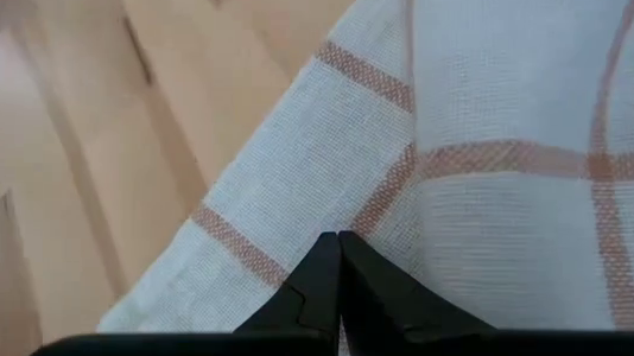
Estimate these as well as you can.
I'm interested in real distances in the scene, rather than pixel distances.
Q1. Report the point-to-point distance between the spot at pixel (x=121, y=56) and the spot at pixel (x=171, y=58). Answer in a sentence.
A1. I'd say 2.5 centimetres.

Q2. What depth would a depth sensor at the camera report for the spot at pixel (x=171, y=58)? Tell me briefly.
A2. 13.9 centimetres, roughly.

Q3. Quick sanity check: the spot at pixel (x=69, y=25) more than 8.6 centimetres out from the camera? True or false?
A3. True

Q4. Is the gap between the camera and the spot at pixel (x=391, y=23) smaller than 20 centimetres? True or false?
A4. True

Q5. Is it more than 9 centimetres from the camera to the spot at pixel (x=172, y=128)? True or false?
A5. True

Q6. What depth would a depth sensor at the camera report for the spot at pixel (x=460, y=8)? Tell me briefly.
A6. Maybe 10.2 centimetres.

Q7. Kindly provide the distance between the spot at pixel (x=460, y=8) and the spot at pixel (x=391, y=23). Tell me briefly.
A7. About 1.9 centimetres apart.

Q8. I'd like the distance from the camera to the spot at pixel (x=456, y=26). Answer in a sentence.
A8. The camera is 10.1 centimetres from the spot at pixel (x=456, y=26).

